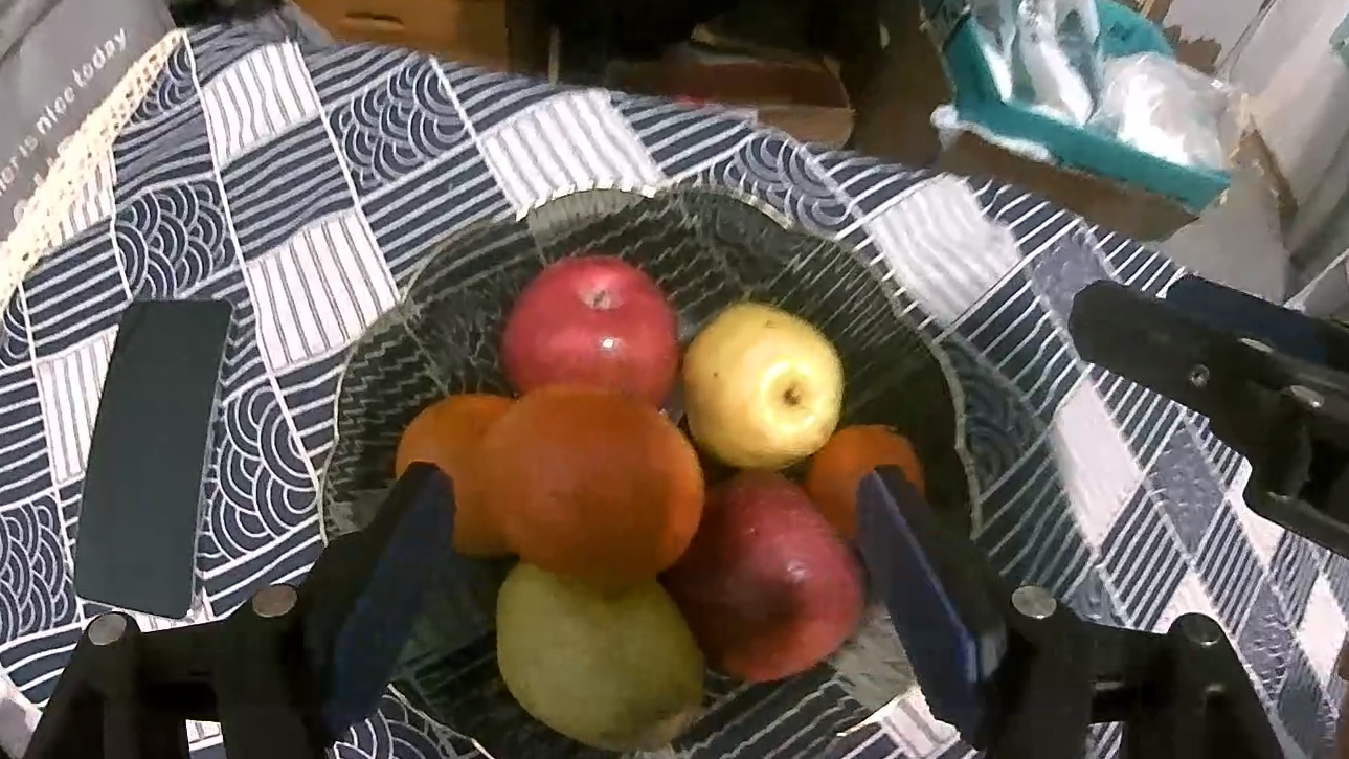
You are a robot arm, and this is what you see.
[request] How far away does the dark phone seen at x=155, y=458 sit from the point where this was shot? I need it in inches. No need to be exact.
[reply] 9 in
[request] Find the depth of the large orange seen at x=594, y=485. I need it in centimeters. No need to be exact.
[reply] 17 cm
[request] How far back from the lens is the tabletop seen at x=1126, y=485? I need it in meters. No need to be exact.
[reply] 0.27 m
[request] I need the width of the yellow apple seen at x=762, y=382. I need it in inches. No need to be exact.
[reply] 2 in
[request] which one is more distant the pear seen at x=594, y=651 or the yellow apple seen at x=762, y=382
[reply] the yellow apple
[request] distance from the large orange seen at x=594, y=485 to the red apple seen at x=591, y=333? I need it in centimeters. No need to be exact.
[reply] 7 cm
